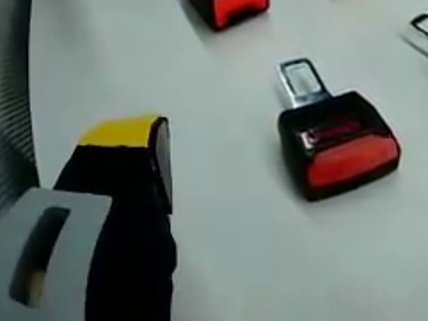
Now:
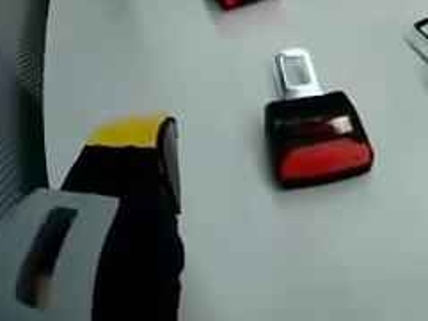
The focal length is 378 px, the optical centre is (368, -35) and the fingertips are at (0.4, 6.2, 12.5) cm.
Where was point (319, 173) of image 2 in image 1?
[347, 176]
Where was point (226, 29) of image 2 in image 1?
[220, 49]
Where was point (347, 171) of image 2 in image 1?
[375, 169]
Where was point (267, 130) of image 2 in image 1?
[284, 140]
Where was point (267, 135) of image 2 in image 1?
[285, 145]
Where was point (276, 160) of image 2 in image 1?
[299, 169]
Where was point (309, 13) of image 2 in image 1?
[302, 25]
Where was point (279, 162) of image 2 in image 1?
[304, 170]
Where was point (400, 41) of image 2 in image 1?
[398, 40]
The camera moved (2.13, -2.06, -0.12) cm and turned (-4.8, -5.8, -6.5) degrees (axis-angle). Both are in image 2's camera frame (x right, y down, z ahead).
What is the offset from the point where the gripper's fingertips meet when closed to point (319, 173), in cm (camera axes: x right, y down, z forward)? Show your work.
Match in image 1: (347, 176)
Lens distortion: noticeable, but triangulation still works here
Corrected for the turn = (347, 176) rotated by (4.8, 5.8, 6.5) degrees = (364, 134)
Shift in x = 364 − 319 = 45 px
Pixels from centre = 364 − 368 = -4 px
Depth = (focal length × move right − pixels from centre × move ahead) / shift = (378 × 2.13 − (-4) × (-0.12)) / 45 = (805.14 − 0.48) / 45 = 804.66 / 45 = 17.9 cm
Right of the camera ≈ -2.6 cm
Down from the camera ≈ 11.1 cm
From the fingertips = (right, down, depth) − fingertips = (-2.6, 11.1, 17.9) − (0.4, 6.2, 12.5) = (-3.0, 4.9, 5.4) cm
Between the fingers? no
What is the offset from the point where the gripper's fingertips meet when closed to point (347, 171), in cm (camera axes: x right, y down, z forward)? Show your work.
Match in image 1: (375, 169)
Lens distortion: noticeable, but triangulation still works here
Corrected for the turn = (375, 169) rotated by (4.8, 5.8, 6.5) degrees = (392, 132)
Shift in x = 392 − 347 = 45 px
Pixels from centre = 392 − 368 = 24 px
Depth = (focal length × move right − pixels from centre × move ahead) / shift = (378 × 2.13 − 24 × (-0.12)) / 45 = (805.14 − (-2.88)) / 45 = 808.02 / 45 = 18.0 cm
Right of the camera ≈ -1.1 cm
Down from the camera ≈ 11.0 cm
From the fingertips = (right, down, depth) − fingertips = (-1.1, 11.0, 18.0) − (0.4, 6.2, 12.5) = (-1.5, 4.8, 5.5) cm
Between the fingers? no
